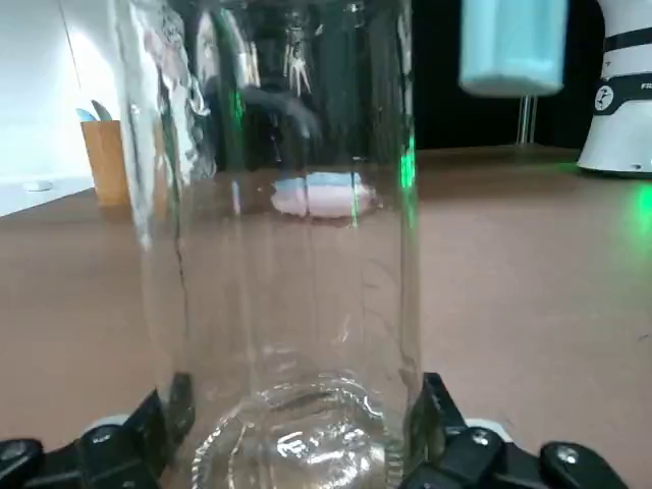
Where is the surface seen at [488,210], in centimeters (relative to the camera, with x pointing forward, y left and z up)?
(47.4, -19.3, 4.8)

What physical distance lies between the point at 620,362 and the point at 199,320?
192 mm

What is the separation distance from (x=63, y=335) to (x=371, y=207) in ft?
0.658

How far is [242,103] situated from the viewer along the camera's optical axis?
154mm

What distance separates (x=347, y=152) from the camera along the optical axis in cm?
18.3

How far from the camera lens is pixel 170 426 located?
121 mm

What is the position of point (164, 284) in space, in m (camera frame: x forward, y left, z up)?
(0.166, 0.069, -0.015)

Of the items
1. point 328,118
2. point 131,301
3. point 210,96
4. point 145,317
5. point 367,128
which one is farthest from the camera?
point 131,301

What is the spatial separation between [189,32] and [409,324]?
0.139 meters

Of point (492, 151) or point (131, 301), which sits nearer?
point (131, 301)

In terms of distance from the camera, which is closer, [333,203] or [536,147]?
[333,203]

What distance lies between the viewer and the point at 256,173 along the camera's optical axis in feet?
0.549

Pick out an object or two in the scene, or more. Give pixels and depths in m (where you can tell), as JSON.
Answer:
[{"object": "clear glass jar", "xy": [296, 265]}, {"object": "lid", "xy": [511, 46], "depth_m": 0.262}]

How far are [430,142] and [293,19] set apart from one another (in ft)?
3.941

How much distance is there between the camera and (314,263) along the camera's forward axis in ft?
0.530

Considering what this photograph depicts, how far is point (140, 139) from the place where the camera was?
16.0cm

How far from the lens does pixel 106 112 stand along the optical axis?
60.8 cm

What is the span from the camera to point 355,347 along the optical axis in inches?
5.58
